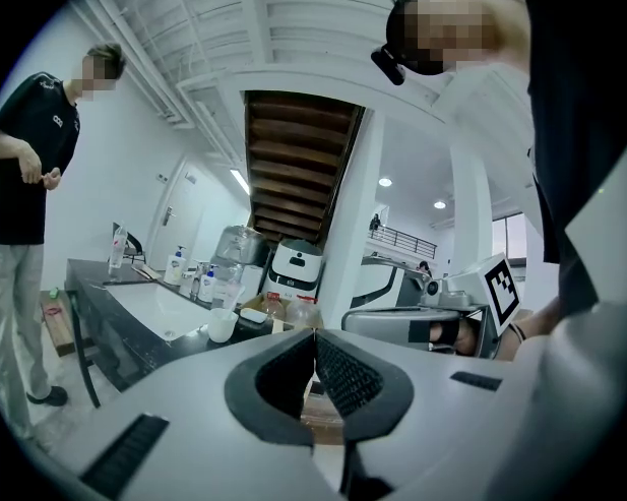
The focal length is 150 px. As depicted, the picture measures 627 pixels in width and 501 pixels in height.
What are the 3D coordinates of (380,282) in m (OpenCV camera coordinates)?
(0.538, 0.253, 1.163)

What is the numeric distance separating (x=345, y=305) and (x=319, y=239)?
74.71 inches

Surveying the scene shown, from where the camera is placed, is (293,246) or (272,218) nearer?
(293,246)

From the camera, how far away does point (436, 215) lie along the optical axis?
555.0cm

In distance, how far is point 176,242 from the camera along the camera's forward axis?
7.588 ft

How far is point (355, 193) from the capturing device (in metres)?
1.192

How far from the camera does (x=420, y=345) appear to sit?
0.336ft

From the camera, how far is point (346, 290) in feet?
2.958

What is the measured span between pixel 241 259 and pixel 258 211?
46.02 inches

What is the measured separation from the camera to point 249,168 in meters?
1.888

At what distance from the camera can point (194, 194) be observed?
2485 millimetres

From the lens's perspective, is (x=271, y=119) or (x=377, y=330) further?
(x=271, y=119)

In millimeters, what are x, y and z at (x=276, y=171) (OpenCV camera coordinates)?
(-492, -1073, 1907)

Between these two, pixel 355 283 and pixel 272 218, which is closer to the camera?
pixel 355 283

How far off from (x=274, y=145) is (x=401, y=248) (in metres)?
6.614

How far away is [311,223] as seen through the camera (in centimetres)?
255.7

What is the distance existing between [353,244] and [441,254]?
775.3cm

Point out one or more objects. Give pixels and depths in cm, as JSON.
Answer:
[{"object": "cup", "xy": [222, 324], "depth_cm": 35.3}]
